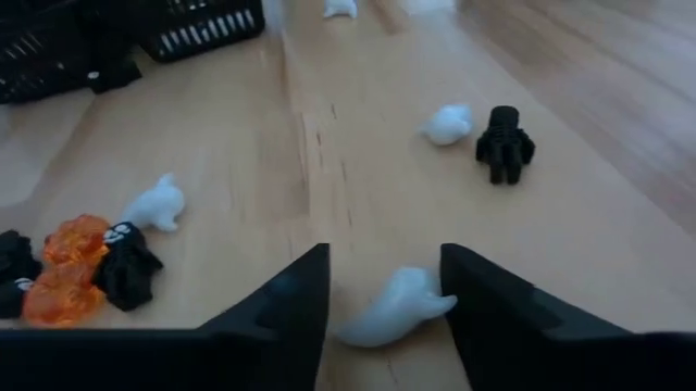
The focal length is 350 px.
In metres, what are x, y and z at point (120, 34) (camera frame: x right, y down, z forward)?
(-0.163, -0.116, 0.250)

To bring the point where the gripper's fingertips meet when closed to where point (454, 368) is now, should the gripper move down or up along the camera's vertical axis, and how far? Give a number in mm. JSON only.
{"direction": "down", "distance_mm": 26}

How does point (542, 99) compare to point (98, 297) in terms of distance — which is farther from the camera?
point (542, 99)

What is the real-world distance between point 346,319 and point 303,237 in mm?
35

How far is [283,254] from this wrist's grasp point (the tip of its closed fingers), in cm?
3.7

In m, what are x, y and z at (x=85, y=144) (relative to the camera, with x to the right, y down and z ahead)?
(-0.148, -0.030, 0.198)

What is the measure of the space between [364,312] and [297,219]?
0.160 feet

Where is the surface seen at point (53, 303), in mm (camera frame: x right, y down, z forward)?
(-97, 35, 115)

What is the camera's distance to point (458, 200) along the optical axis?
0.13 meters

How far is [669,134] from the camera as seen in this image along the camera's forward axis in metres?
0.13

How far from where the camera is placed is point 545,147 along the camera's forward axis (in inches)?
5.49

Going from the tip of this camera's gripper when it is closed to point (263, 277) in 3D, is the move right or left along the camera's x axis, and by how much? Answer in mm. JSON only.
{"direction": "left", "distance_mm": 39}

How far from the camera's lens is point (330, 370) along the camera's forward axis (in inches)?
3.77

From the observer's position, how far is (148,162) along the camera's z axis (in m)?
0.18

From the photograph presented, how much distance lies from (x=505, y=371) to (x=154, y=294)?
11.0 centimetres

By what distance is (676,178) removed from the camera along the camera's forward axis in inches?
4.71

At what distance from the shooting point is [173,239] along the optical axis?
13.7cm

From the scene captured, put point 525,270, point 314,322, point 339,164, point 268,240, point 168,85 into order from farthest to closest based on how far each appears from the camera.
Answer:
point 168,85 > point 339,164 > point 268,240 > point 525,270 > point 314,322

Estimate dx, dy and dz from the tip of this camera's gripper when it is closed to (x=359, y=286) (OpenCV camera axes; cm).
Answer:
(-0.8, 0.9, 0.2)

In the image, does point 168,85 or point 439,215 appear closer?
point 439,215

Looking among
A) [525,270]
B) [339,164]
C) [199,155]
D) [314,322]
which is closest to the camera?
[314,322]

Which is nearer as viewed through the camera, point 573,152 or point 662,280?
point 662,280

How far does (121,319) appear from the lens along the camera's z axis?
0.12m

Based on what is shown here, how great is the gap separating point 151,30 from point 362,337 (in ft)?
0.84

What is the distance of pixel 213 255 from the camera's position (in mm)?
129

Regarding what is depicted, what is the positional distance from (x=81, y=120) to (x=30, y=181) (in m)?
0.06

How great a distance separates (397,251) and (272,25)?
22.8cm
